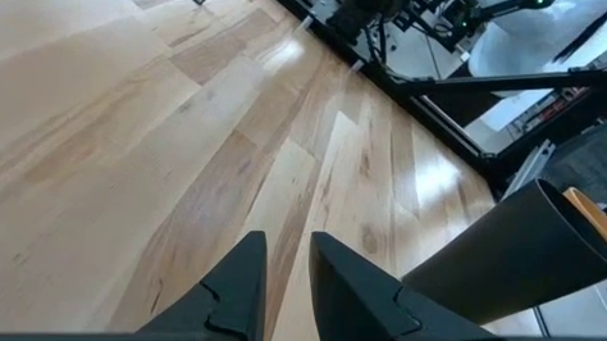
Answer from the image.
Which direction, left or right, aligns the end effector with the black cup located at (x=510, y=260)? right
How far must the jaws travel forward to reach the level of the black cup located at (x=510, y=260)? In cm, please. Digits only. 15.1
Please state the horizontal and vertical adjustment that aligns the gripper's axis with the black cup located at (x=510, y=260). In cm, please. 16.4 right / 9.2 down
